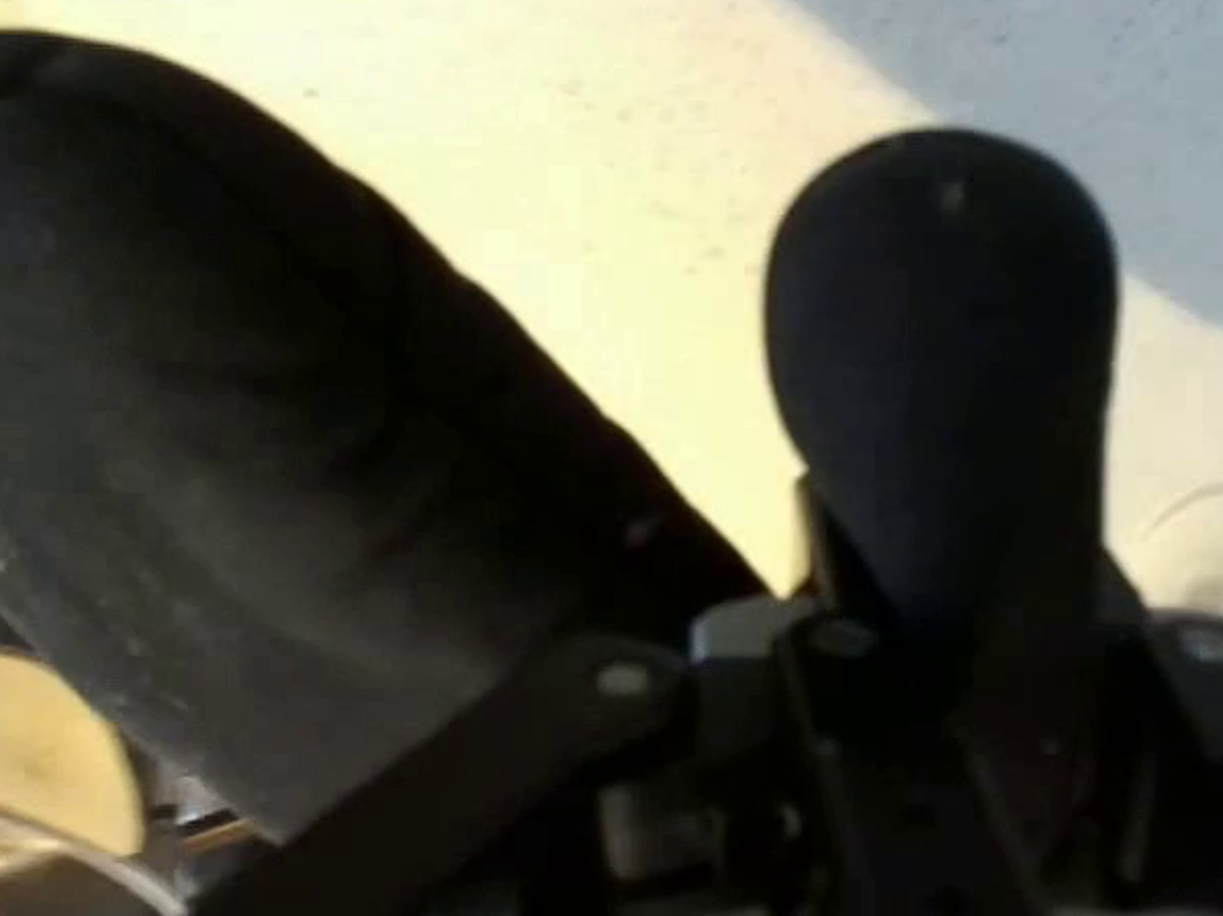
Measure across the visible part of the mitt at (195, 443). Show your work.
True span ≈ 7.0 cm
Opposite edges: (17, 628), (408, 224)
Apparent span = √((408 - 17)² + (628 - 224)²) = 562 px
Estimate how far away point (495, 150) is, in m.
0.393
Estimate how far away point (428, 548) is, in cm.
17.7
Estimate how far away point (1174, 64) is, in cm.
41.4
